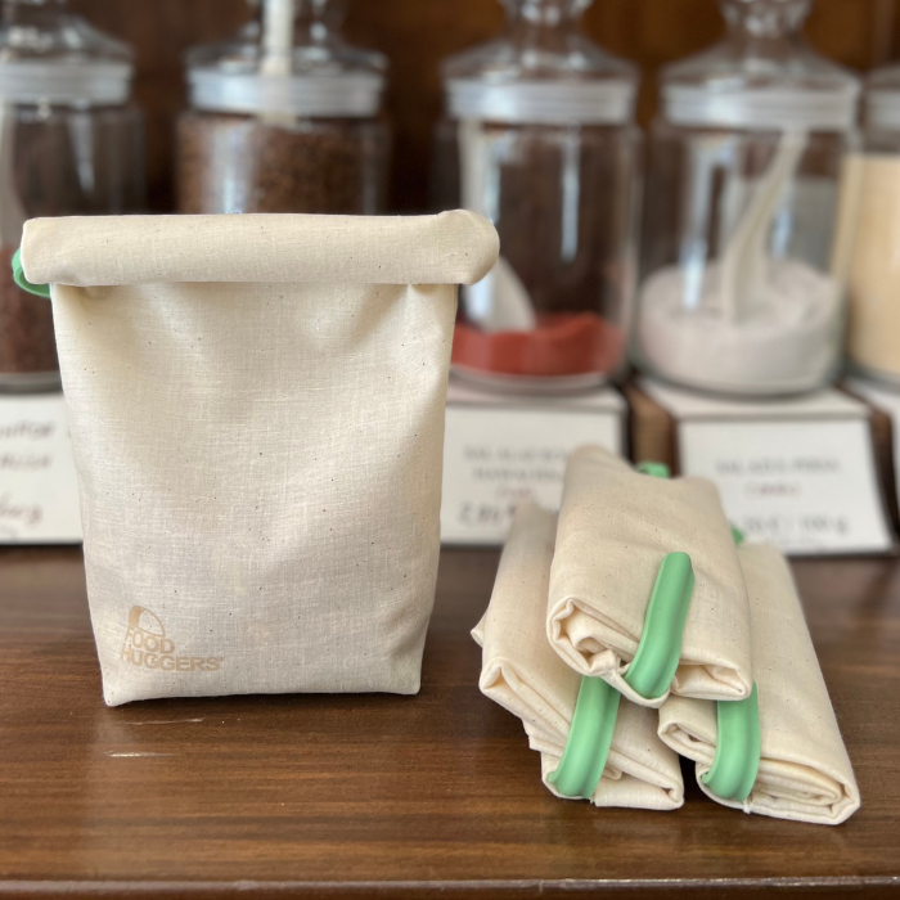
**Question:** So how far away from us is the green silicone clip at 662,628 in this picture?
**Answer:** 24.8 inches

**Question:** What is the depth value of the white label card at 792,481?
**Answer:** 37.0 inches

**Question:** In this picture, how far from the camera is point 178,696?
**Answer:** 27.8 inches

